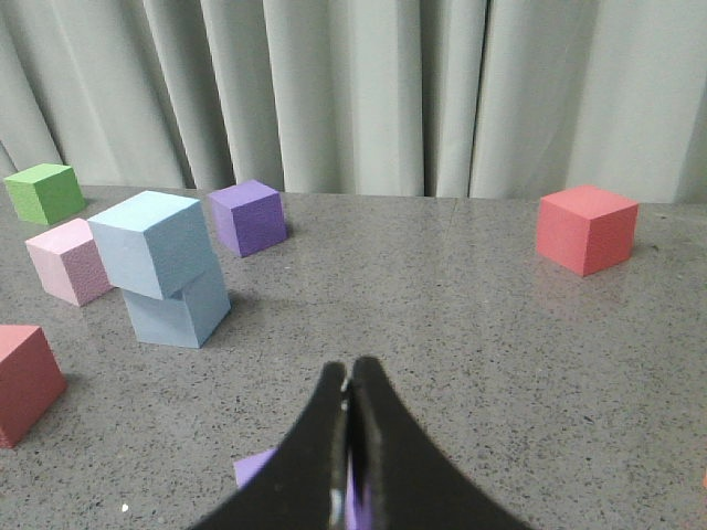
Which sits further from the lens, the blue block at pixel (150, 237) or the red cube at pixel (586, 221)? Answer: the red cube
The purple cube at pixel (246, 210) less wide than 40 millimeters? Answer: nope
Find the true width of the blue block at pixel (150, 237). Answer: 84 millimeters
